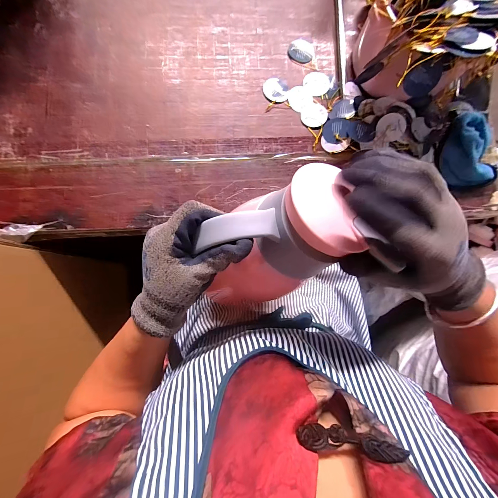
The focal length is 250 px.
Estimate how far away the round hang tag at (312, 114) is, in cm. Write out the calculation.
Opposite edges: (300, 115), (328, 115)
Actual size ≈ 5.6 cm
Size in pixels = 328 − 300 = 28 px
Depth = focal length × actual size / size in pixels = 250 × 5.6 / 28 = 50.0 cm
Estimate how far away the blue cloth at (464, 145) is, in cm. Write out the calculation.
Opposite edges: (467, 110), (467, 188)
Actual size ≈ 15.0 cm
Size in pixels = 188 − 110 = 78 px
Depth = focal length × actual size / size in pixels = 250 × 15.0 / 78 = 48.1 cm
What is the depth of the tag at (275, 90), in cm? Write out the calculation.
Opposite edges: (262, 90), (289, 90)
Actual size ≈ 5.4 cm
Size in pixels = 289 − 262 = 27 px
Depth = focal length × actual size / size in pixels = 250 × 5.4 / 27 = 50.0 cm
